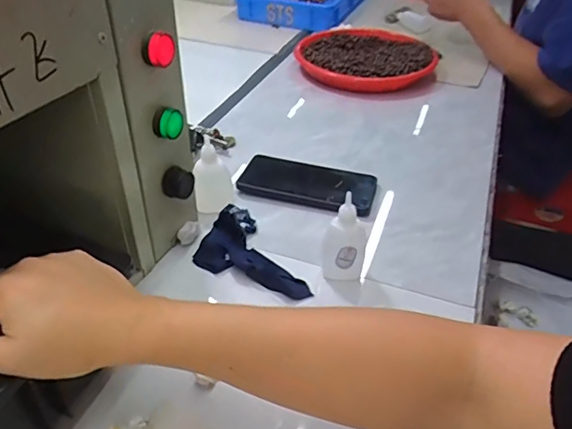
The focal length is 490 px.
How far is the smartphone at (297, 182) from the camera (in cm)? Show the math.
Edge pixels: (241, 172), (374, 198)
Physical size parallel to the image plane ≈ 16.6 cm
Apparent size = √((374 − 241)² + (198 − 172)²) = 136 px
Distance from the camera = focal length × physical size ÷ apparent size = 490 × 16.6 ÷ 136 = 59.8 cm
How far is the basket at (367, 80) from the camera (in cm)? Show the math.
Edge pixels: (293, 54), (439, 59)
Physical size parallel to the image plane ≈ 26.7 cm
Apparent size = √((439 − 293)² + (59 − 54)²) = 146 px
Distance from the camera = focal length × physical size ÷ apparent size = 490 × 26.7 ÷ 146 = 89.6 cm
